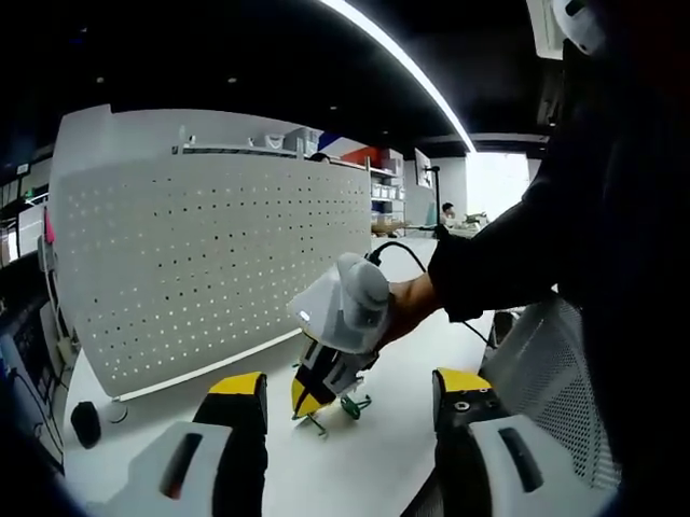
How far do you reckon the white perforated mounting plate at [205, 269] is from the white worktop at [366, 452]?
Around 0.35 m.
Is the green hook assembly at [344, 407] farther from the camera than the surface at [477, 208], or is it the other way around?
The surface at [477, 208].
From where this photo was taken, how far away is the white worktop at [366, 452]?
Around 0.20 m.
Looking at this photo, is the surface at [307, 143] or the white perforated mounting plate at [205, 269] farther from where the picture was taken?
The surface at [307, 143].
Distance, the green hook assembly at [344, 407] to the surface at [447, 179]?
Around 6.05 m.
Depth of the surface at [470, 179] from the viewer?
Around 4.86 m.
